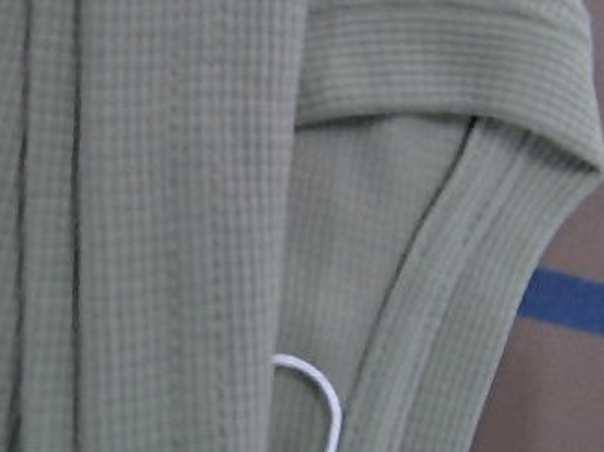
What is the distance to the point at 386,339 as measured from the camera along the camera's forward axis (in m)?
0.152

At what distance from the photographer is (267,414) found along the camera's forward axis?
14.4 centimetres

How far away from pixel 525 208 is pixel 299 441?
2.30 inches

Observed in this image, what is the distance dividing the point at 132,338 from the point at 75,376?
0.011m

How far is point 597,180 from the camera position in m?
0.162

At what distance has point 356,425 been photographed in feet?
0.494

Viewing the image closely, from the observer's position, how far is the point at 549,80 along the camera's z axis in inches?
6.04

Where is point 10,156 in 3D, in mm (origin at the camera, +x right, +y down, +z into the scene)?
(-46, -11, 132)

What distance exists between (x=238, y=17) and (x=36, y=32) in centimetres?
3.2

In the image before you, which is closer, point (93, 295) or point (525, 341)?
point (93, 295)

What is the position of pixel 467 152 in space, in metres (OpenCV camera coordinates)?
(0.029, -0.013, 0.155)

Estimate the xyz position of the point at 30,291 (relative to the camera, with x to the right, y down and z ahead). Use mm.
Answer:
(-43, 10, 132)

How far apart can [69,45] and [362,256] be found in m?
0.061

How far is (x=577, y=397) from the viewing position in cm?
16.8

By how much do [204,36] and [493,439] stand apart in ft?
0.296

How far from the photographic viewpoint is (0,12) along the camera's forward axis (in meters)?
0.132

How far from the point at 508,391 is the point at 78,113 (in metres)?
0.093

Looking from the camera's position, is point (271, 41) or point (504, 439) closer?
point (271, 41)

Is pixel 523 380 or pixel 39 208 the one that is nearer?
pixel 39 208

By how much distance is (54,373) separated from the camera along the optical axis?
5.27 inches

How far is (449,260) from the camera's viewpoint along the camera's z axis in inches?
6.09
